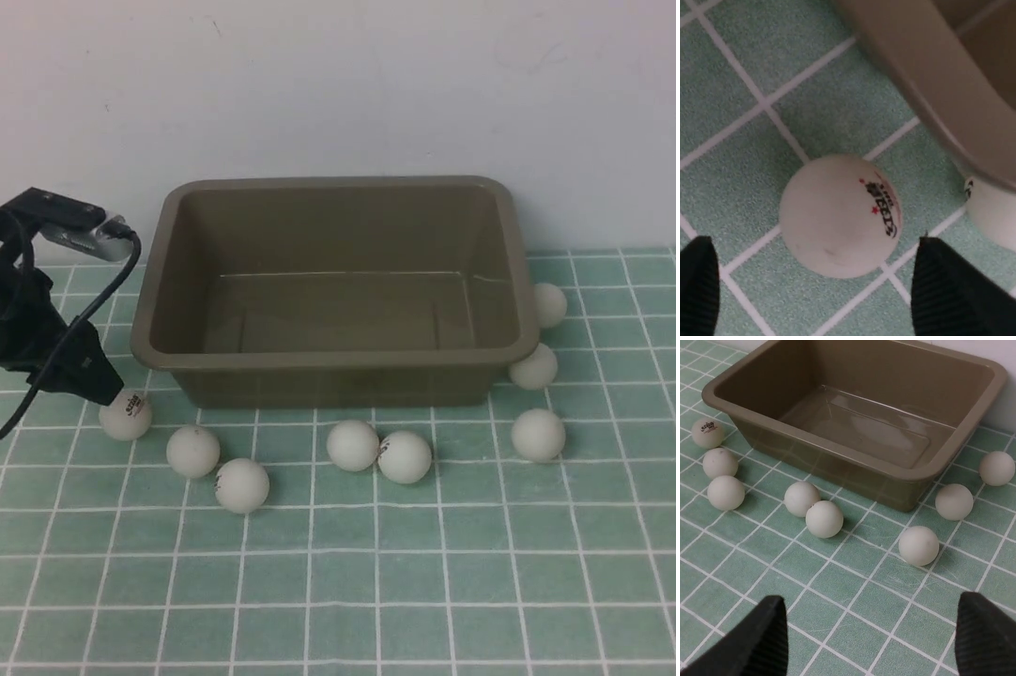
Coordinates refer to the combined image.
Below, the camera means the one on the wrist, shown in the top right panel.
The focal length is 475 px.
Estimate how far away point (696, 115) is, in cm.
16.8
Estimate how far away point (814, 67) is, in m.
0.177
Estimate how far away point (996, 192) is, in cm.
16.0
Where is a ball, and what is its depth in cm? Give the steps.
Pixel: (839, 214)
Opposite edges: (818, 158), (861, 276)
Apparent span = √((861 - 818)² + (276 - 158)²) = 126 px
Actual span ≈ 3.9 cm
Distance from the camera = focal length · actual span / apparent span = 475 · 3.9 / 126 = 14.7 cm
